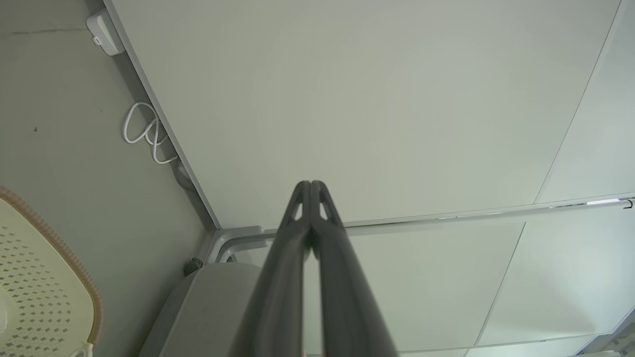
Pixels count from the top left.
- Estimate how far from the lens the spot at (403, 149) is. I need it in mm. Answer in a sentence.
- From the viewpoint of this photo, the spot at (403, 149) is 739 mm away.
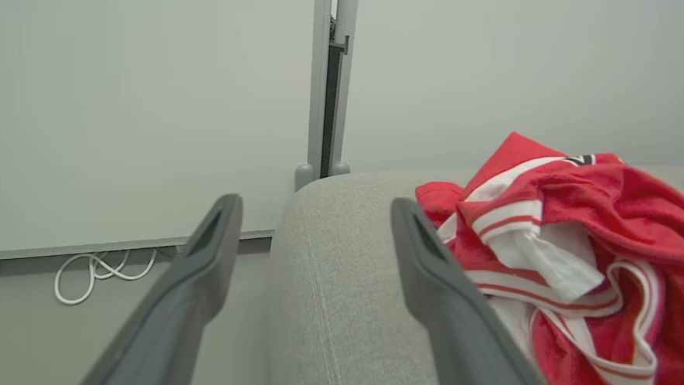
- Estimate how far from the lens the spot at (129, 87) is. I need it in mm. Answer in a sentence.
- From the viewpoint of this photo, the spot at (129, 87) is 633 mm away.
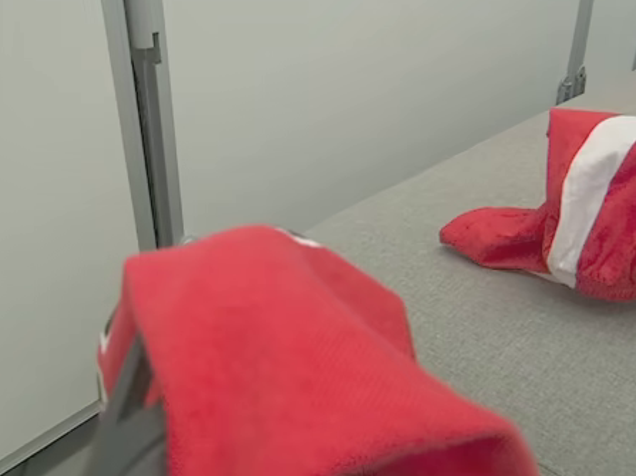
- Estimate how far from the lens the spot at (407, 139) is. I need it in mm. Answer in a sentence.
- From the viewpoint of this photo, the spot at (407, 139) is 1195 mm away.
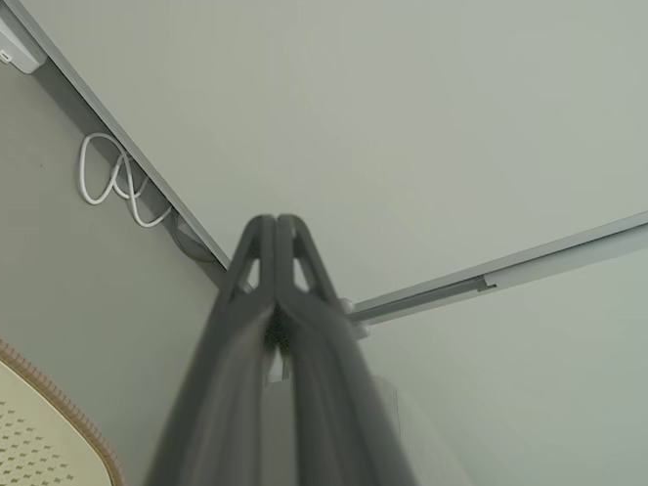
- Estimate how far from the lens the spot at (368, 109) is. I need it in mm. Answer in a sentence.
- From the viewpoint of this photo, the spot at (368, 109) is 719 mm away.
